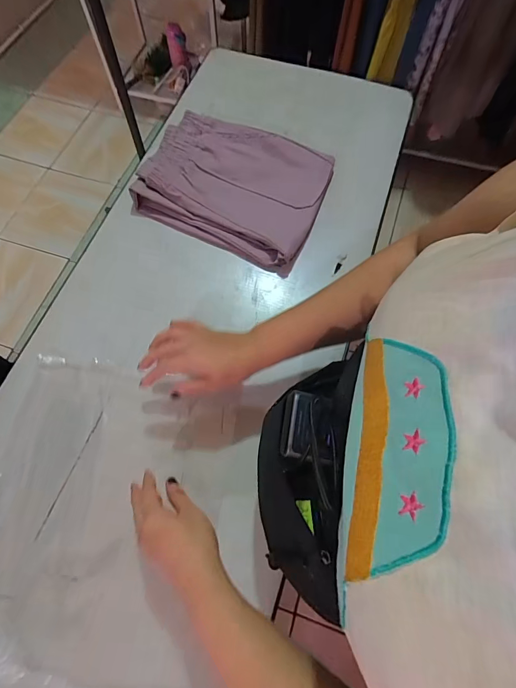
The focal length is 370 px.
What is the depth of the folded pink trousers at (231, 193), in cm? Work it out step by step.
Opposite edges: (143, 161), (309, 233)
Physical size ≈ 30.8 cm
Size in the image = sqrt((309 - 143)^2 + (233 - 161)^2) = 181 px
Depth = focal length * physical size / size in the image = 370 * 30.8 / 181 = 63.0 cm
